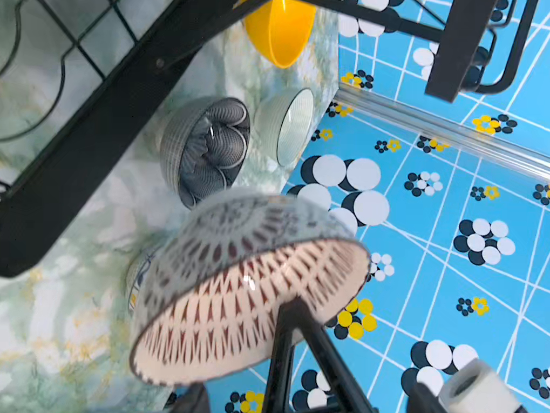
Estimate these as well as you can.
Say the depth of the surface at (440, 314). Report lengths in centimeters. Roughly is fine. 67
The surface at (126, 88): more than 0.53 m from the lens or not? No
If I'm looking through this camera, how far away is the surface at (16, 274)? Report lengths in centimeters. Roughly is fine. 22
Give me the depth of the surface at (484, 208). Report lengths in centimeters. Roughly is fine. 73
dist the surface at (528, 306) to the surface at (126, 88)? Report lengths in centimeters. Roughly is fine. 74
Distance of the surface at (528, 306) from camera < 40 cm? No
